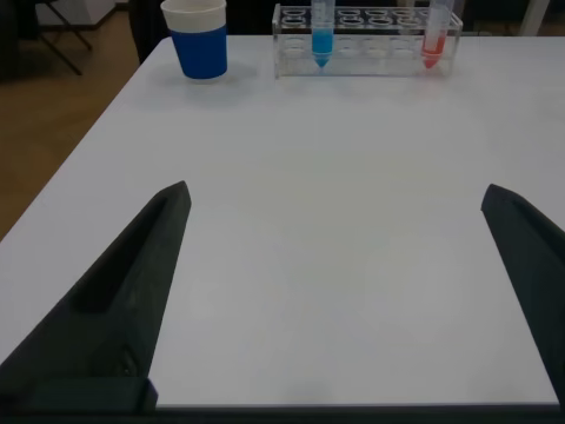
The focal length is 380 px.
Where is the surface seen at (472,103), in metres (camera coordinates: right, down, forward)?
(0.236, -0.135, 0.455)

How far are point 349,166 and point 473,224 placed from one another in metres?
0.125

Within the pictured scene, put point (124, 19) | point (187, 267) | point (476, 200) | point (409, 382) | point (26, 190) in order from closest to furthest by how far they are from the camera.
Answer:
point (409, 382), point (187, 267), point (476, 200), point (26, 190), point (124, 19)

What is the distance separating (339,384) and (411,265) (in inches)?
4.19

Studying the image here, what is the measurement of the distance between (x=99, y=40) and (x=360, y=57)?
2.738 meters

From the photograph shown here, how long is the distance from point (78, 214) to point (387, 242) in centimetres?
26.1

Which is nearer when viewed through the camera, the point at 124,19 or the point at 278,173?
the point at 278,173

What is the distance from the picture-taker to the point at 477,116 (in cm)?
43.2

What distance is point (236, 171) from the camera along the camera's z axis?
1.216ft

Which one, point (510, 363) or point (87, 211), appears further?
point (87, 211)

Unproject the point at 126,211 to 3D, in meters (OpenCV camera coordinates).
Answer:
(-0.134, -0.001, 0.336)

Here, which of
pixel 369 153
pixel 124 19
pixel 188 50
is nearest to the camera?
pixel 369 153

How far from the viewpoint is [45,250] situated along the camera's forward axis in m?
0.307

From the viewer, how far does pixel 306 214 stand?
0.325m

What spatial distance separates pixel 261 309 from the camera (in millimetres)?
260

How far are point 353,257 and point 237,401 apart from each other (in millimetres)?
130

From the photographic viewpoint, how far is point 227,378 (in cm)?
22.8

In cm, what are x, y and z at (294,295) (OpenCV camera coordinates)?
(0.9, 5.8, 26.8)

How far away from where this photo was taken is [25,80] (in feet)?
7.322

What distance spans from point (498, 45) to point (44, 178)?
5.342ft

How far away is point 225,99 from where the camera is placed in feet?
1.558

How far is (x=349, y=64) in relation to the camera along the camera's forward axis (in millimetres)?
506

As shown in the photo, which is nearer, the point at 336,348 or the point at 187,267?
the point at 336,348
